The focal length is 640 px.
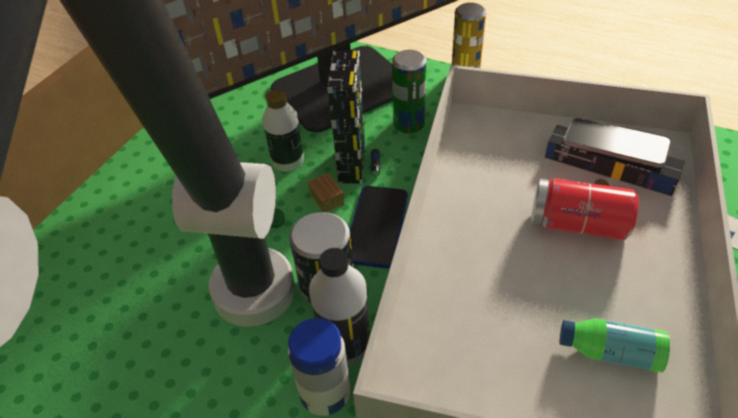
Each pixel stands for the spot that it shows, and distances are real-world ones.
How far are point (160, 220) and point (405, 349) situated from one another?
424 mm

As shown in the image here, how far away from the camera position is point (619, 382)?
2.436 feet

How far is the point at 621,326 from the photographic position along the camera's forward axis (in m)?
0.740

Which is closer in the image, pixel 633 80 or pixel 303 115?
pixel 303 115

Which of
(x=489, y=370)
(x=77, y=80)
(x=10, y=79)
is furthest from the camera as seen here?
(x=77, y=80)

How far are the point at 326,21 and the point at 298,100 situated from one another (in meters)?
0.152

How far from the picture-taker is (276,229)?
92.9 centimetres

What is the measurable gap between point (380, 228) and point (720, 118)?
164.4 centimetres

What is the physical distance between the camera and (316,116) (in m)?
1.085

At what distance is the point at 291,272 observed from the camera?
835 millimetres

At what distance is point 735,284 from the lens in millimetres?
742

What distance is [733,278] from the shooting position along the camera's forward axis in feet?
2.453

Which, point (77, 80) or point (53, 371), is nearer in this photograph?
point (53, 371)

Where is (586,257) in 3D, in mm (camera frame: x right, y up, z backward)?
(296, -66, -867)

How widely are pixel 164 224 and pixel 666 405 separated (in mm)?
708

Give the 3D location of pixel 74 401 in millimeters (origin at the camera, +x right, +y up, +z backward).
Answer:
(-352, -229, -760)

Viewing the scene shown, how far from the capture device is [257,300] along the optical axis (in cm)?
80.4

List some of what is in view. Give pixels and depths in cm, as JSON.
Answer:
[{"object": "phone", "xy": [617, 142], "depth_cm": 95.5}, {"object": "can", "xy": [409, 91], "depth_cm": 98.8}, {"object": "bottle", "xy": [618, 343], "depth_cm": 72.8}, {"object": "box", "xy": [616, 165], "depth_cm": 94.5}]
